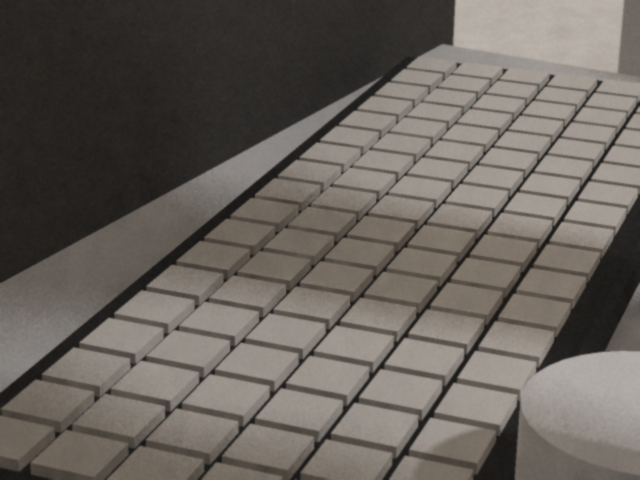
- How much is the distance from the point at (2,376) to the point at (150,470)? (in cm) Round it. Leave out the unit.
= 9
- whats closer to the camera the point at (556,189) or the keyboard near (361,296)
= keyboard near (361,296)
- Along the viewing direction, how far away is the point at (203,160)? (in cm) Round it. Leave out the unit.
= 58
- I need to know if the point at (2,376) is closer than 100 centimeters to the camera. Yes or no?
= Yes
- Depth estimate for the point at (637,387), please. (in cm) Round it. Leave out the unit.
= 35
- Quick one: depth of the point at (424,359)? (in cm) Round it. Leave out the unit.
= 41
